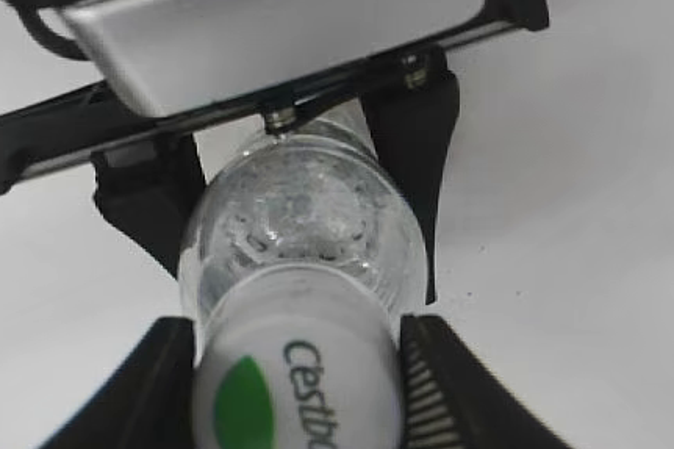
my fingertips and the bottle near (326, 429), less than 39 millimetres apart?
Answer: Yes.
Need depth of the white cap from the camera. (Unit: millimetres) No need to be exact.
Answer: 104 millimetres.
